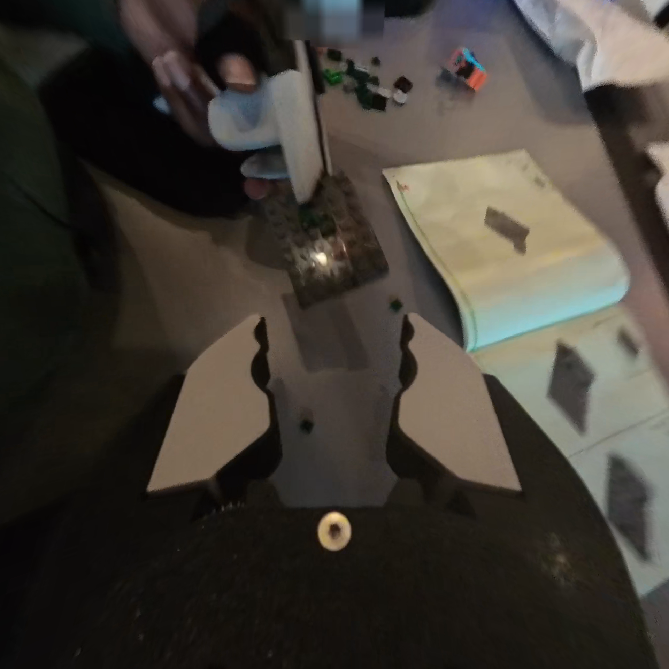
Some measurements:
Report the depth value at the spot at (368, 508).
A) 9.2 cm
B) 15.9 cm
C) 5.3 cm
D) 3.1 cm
C

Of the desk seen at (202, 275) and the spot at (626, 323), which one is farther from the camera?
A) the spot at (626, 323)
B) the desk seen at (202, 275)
A

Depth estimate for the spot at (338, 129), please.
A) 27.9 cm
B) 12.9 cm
A

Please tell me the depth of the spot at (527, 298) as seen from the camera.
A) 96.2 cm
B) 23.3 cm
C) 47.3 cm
B

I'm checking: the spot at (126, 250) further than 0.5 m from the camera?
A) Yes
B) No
B

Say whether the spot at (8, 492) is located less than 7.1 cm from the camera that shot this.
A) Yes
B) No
B

